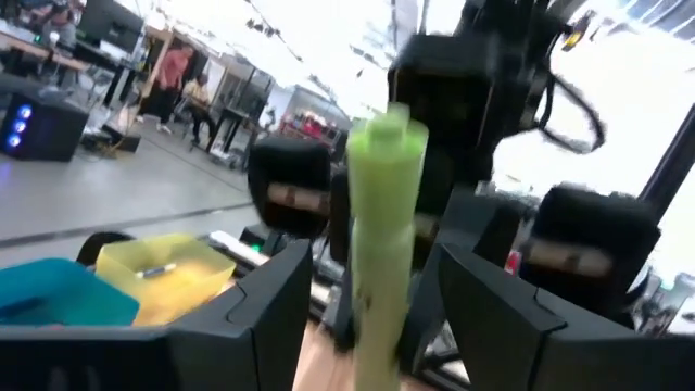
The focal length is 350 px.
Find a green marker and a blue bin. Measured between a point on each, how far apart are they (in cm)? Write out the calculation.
Green marker: at (387, 142), depth ≈ 8.7 cm
Blue bin: at (54, 293), depth ≈ 42.1 cm
Difference across the image ≈ 38.7 cm
Depth difference = 42.1 − 8.7 = 33.4 cm
Straight-line distance = √(difference across the image² + depth difference²) = √(38.7² + 33.4²) = 51.1 cm
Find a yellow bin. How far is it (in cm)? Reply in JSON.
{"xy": [165, 269], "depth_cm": 61.6}
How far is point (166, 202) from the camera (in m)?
3.401
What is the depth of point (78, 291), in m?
0.421
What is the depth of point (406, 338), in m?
0.118
